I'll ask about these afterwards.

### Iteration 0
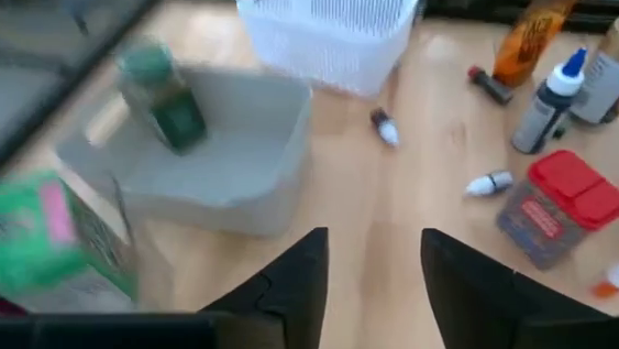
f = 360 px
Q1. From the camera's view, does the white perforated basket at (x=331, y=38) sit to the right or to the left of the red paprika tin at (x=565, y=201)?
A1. left

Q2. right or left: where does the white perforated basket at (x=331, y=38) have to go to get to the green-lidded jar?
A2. left

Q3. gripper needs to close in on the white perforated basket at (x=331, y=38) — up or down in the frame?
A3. up


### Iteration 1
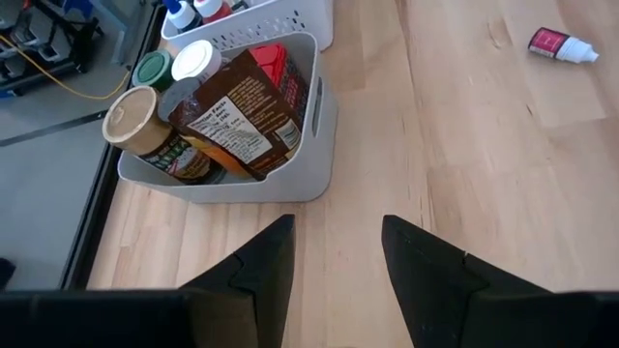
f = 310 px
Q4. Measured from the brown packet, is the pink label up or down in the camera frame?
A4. up

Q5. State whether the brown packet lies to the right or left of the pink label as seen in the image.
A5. left

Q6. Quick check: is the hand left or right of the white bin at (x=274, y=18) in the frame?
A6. right

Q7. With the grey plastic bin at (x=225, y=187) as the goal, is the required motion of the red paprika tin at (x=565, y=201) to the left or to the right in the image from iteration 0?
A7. left

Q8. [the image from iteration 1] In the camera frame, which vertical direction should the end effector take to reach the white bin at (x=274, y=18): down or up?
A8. up

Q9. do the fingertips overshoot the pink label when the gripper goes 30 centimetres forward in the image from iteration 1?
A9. yes

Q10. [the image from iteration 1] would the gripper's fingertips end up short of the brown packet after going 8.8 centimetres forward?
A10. yes

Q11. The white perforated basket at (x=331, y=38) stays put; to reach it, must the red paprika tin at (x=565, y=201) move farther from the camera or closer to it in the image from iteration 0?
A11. farther

